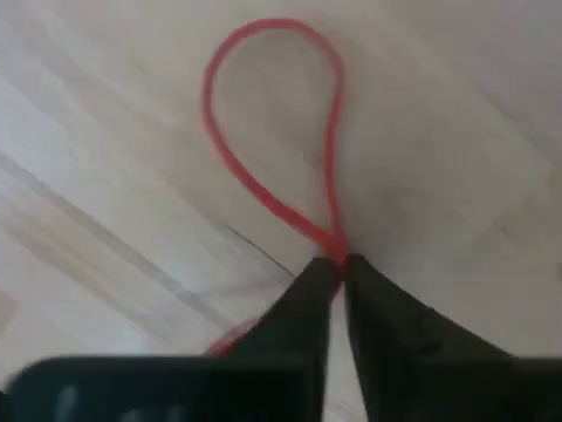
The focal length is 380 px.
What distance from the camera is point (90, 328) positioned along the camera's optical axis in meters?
0.10

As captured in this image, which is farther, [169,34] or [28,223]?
[28,223]

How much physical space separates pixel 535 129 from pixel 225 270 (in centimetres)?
6.9

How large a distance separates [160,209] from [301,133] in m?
0.04

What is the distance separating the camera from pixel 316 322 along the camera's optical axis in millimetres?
66

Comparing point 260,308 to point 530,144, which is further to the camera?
point 260,308

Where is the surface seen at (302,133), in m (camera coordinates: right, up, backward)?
(0.004, 0.015, -0.073)

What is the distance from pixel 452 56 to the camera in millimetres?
64

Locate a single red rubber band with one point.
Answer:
[274, 117]

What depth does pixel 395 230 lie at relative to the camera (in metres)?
0.08

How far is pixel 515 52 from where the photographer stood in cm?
6.2

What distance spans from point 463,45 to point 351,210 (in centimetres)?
3.6

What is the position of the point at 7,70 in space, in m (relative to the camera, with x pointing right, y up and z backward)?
(-0.052, 0.027, -0.075)

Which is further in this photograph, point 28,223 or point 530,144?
point 28,223

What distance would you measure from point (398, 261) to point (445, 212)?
0.047 ft

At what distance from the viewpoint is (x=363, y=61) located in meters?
0.07

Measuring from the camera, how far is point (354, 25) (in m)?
0.06

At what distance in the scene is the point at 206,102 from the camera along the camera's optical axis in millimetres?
73
